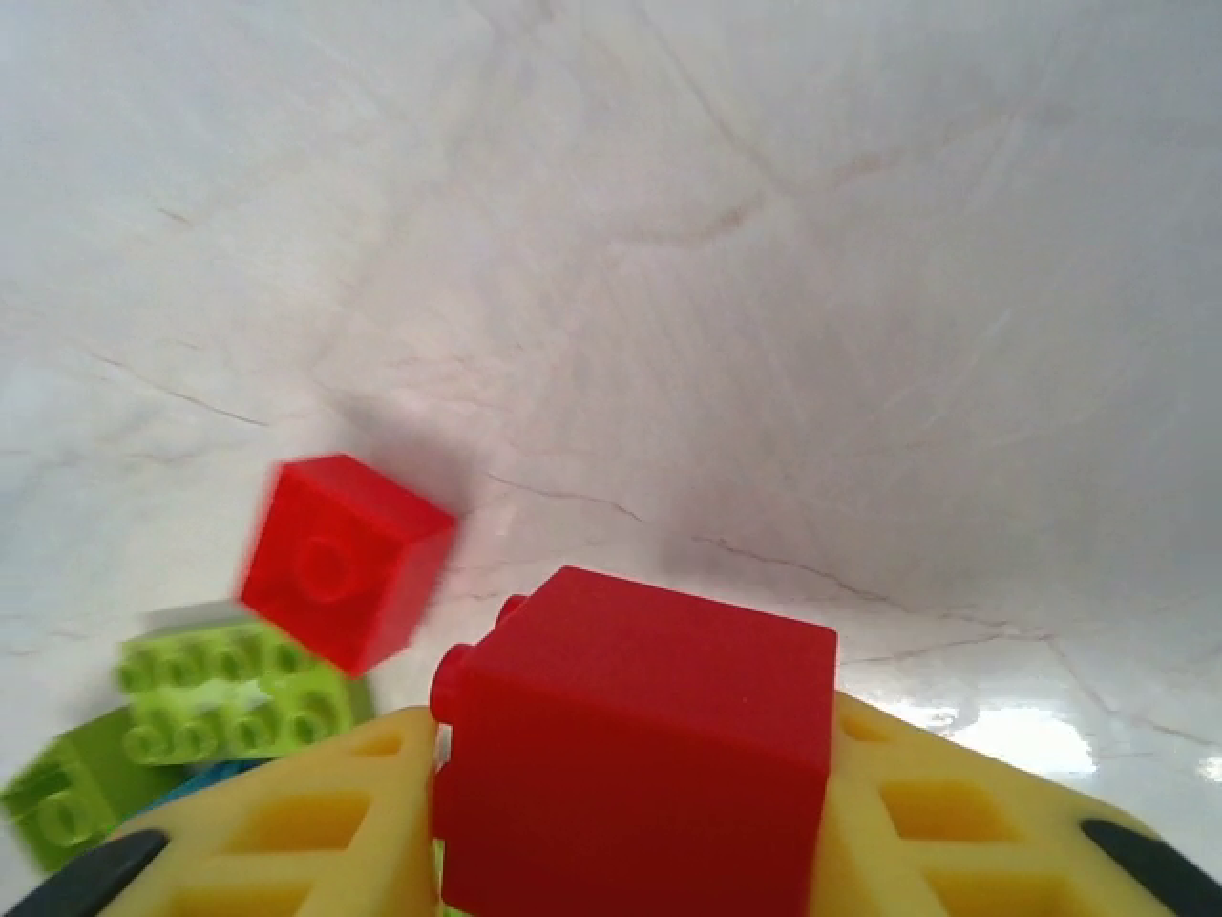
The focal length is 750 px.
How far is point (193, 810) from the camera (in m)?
0.066
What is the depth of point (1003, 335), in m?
0.121
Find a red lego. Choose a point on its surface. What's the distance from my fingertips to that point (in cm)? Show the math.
Where the fingertips would meet: pixel (614, 744), depth ≈ 9.3 cm
Red lego: pixel (638, 765), depth ≈ 6.6 cm
Forward = object depth − fingertip depth = 6.6 − 9.3 = -2.7 cm
Right of the fingertips ≈ 0.2 cm
Down from the fingertips ≈ -0.8 cm
Straight-line distance = √(forward² + right² + down²) = √((-2.7)² + 0.2² + (-0.8)²) = 2.8 cm
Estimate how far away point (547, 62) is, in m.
0.140
